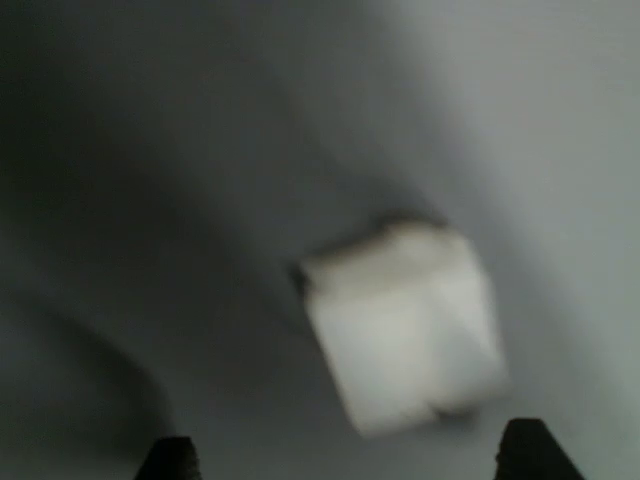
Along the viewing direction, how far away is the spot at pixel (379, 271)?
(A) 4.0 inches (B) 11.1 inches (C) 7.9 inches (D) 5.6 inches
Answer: (A) 4.0 inches
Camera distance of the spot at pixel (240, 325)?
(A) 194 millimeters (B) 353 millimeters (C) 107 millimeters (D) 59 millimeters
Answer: (C) 107 millimeters
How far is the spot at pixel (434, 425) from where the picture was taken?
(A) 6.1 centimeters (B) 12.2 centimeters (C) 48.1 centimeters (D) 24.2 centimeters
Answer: (B) 12.2 centimeters
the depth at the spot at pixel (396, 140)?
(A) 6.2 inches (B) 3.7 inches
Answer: (B) 3.7 inches
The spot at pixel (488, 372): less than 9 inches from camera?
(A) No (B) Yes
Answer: (B) Yes
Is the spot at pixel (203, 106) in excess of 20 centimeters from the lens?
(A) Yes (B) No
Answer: (B) No
